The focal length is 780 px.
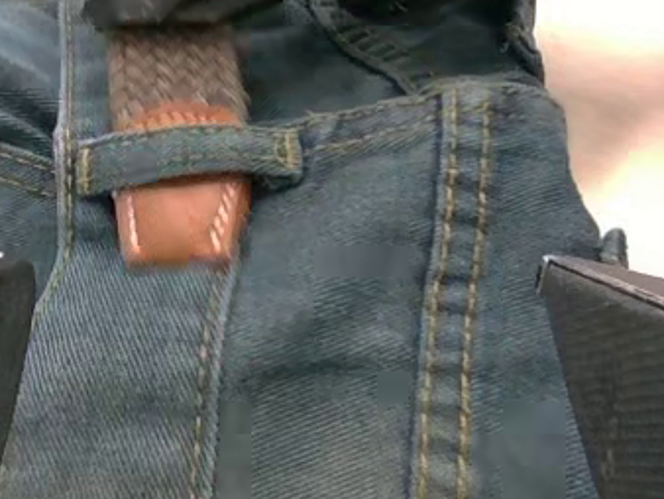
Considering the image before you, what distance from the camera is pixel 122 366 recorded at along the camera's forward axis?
4.93 inches

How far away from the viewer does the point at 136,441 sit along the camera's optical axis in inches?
4.75

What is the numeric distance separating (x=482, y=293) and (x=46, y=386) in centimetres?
7.5

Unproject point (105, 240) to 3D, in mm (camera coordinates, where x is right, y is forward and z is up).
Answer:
(-42, 141, 2)

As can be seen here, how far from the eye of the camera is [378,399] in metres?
0.127

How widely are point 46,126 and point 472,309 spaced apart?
3.47 inches

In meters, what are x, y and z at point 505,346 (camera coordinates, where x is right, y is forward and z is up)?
(0.029, 0.134, -0.016)

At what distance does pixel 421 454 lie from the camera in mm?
123

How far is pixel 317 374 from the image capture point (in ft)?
0.419

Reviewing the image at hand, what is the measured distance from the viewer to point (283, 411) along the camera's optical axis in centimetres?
12.5

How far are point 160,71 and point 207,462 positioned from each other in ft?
0.257

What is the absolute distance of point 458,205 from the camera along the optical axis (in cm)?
14.3

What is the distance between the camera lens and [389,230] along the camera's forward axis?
141 millimetres

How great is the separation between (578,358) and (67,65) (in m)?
0.113

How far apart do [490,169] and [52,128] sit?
85 mm

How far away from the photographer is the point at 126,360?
12.6cm

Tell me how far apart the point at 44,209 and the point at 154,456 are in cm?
5.8

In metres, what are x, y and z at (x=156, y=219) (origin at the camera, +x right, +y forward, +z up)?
(-0.033, 0.143, 0.006)
